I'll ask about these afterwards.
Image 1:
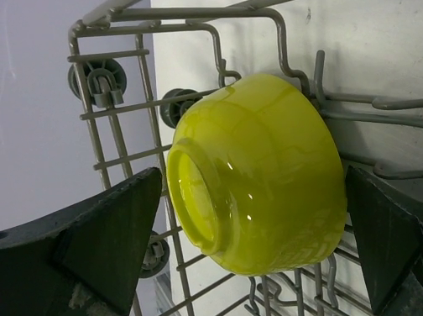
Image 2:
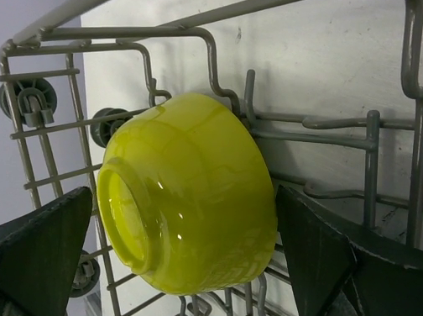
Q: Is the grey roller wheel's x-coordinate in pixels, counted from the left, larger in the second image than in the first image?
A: no
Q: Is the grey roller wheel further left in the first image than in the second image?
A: no
